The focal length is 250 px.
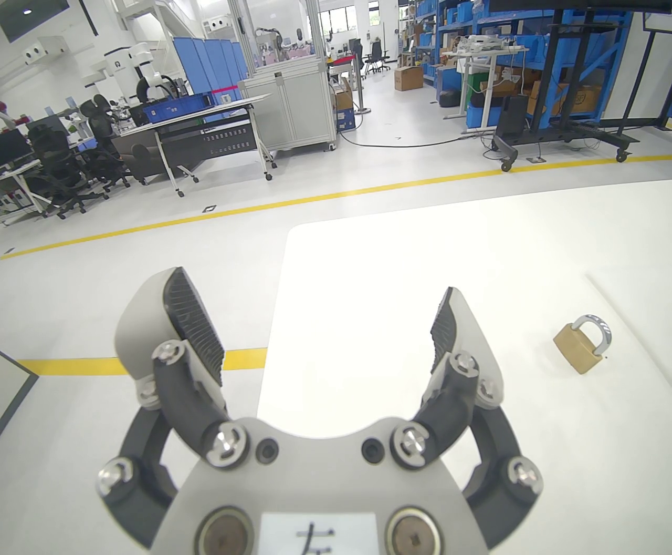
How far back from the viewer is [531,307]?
306 mm

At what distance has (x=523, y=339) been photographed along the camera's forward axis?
11.09 inches

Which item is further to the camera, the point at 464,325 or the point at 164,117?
the point at 164,117

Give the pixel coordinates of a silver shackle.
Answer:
(597, 328)

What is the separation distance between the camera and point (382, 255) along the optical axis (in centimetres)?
41.7

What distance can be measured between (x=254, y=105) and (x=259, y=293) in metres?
2.366

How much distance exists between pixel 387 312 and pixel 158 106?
3041mm

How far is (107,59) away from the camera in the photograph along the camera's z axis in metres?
2.779

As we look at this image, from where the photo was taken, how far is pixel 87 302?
5.418ft

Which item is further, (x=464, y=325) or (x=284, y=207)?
(x=284, y=207)

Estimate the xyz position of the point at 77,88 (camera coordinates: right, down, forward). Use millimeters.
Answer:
(-3561, -2708, 3202)

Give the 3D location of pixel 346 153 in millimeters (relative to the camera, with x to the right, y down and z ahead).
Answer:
(234, -1399, 2814)

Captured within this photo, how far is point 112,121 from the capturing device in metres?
3.069

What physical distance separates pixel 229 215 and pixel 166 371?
2.312 m

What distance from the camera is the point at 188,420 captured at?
0.210ft

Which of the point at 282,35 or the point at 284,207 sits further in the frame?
the point at 282,35

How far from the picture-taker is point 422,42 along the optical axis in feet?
16.143

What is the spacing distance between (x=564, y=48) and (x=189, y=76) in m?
5.444
